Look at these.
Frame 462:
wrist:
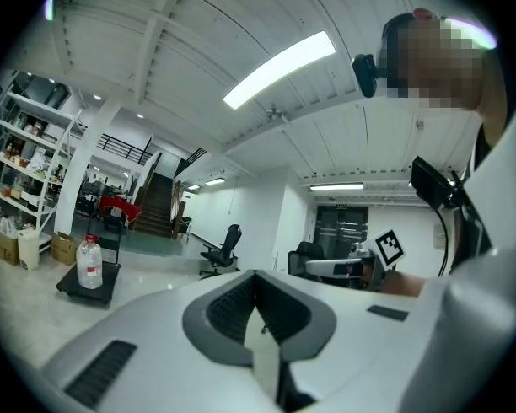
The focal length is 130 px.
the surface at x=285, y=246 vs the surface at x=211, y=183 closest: The surface at x=285, y=246.
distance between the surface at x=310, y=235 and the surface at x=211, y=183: 400 cm.
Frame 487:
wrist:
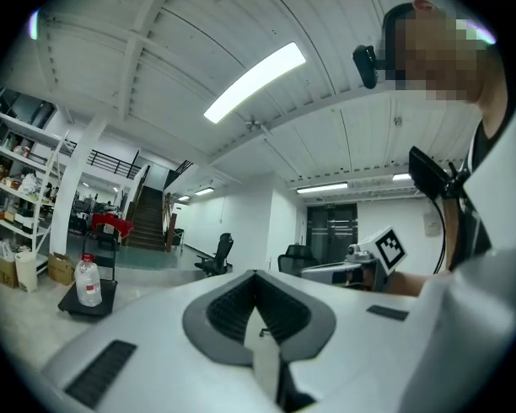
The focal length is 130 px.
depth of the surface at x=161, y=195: 599 cm.
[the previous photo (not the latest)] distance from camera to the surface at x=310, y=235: 437 cm.
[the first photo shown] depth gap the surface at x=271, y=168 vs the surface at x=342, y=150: 127 cm.
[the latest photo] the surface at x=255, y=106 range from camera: 147 cm.
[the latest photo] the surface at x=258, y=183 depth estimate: 333 cm.
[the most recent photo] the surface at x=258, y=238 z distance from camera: 285 cm.
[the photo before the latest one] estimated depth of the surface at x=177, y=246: 288 cm.
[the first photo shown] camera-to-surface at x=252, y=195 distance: 350 cm.
